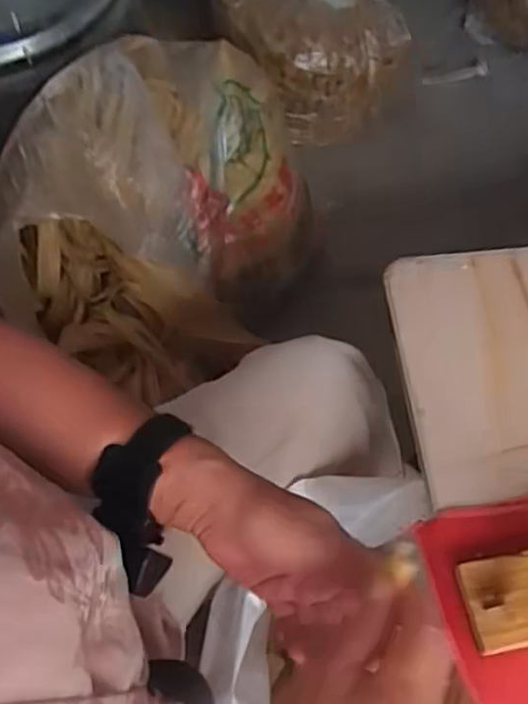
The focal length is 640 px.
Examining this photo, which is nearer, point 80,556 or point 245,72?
point 80,556

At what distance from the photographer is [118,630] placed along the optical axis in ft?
1.04

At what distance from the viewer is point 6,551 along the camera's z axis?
0.824 feet

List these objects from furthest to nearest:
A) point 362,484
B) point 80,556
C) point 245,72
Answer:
point 245,72, point 362,484, point 80,556

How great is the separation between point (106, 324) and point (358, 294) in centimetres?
54.0

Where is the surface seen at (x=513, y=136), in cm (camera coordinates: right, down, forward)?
(61.5, -51.2, 162.0)

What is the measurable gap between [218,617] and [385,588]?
0.855 feet

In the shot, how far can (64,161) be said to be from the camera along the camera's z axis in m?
0.79

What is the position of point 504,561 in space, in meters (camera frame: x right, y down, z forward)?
(0.164, 0.142, 0.403)

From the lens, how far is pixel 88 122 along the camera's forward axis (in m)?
0.83

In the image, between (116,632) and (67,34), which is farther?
(67,34)

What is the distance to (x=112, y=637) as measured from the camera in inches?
12.22

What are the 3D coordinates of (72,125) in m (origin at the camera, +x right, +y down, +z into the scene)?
(-0.213, -0.247, 0.796)

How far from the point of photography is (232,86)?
0.91m

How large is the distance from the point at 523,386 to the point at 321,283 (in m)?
0.77

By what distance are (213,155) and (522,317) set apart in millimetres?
511

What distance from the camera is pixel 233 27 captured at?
4.293 feet

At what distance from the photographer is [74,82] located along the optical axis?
0.87 metres

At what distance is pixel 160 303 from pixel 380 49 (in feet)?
2.38

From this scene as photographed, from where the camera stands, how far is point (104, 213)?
76.3 centimetres

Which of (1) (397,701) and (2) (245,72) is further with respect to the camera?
(2) (245,72)

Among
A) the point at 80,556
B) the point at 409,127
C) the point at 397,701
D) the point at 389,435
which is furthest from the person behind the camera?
the point at 409,127

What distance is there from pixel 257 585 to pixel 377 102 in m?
1.11
